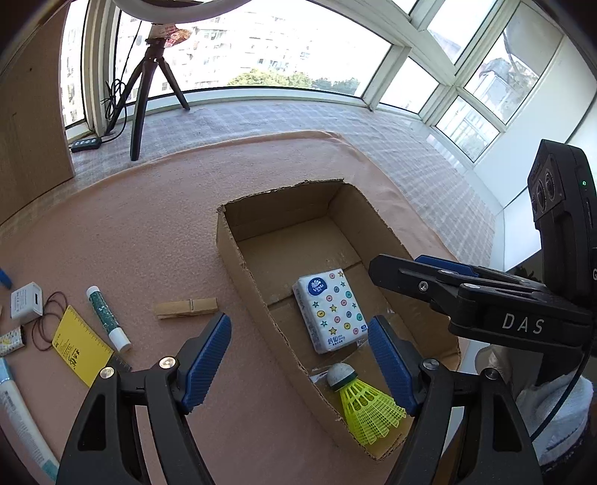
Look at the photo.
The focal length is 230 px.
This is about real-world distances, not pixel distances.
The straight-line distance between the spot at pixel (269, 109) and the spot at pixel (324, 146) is 18.0 cm.
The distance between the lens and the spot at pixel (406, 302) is 25.4 cm.
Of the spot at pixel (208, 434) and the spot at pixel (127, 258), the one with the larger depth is the spot at pixel (127, 258).
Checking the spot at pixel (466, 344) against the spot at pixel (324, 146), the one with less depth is the spot at pixel (466, 344).
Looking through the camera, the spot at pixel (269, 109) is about 46.9 cm away.
